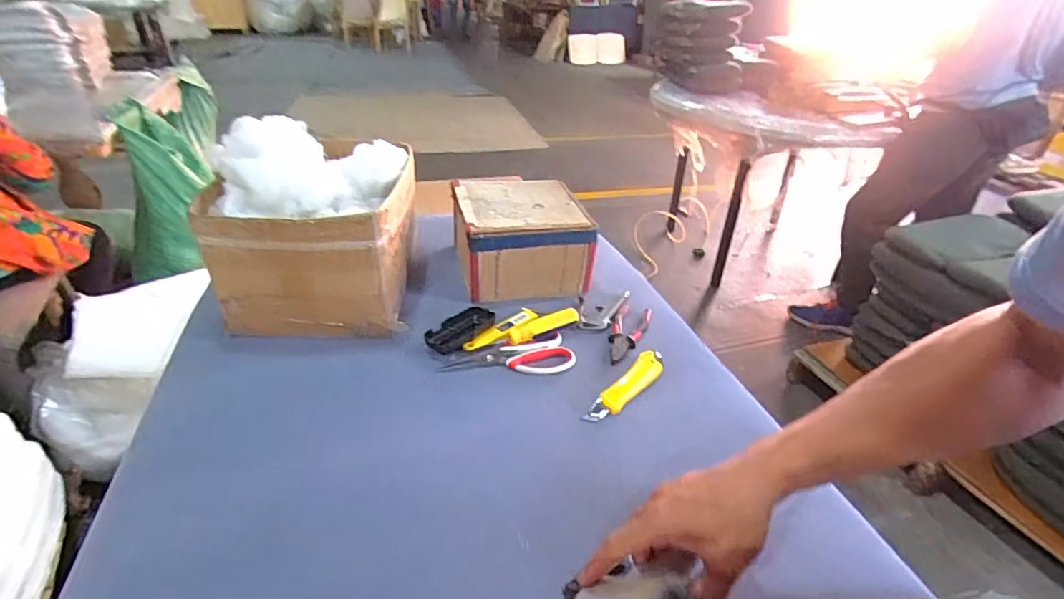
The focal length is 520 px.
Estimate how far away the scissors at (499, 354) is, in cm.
73.4
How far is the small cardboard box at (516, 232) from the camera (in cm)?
92.3
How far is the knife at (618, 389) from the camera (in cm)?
69.4
